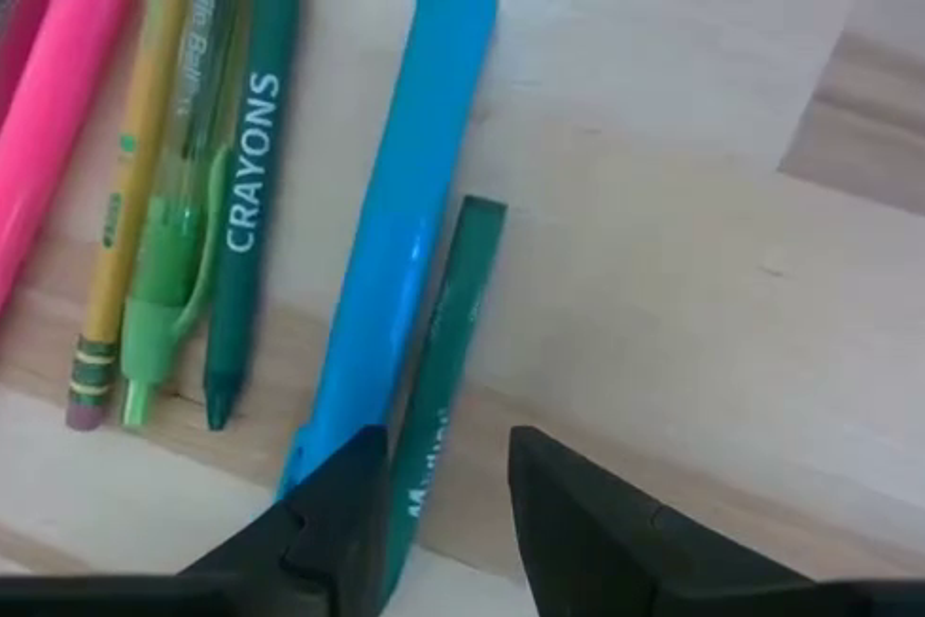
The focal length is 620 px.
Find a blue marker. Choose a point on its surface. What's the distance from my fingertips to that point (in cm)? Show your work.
Where the fingertips would meet: pixel (449, 449), depth ≈ 10.9 cm
Blue marker: pixel (383, 254), depth ≈ 10.8 cm
Ahead = object depth - fingertip depth = 10.8 - 10.9 = -0.1 cm
Right of the fingertips ≈ -1.2 cm
Down from the fingertips ≈ -3.4 cm
Straight-line distance = sqrt(ahead^2 + right^2 + down^2) = sqrt((-0.1)^2 + (-1.2)^2 + (-3.4)^2) = 3.6 cm
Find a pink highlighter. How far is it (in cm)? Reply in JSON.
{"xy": [25, 131], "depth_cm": 11.4}
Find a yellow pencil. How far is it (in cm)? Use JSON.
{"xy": [93, 371], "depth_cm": 12.7}
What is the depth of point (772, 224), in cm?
10.5
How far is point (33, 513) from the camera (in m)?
0.143
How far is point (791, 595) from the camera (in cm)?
4.2
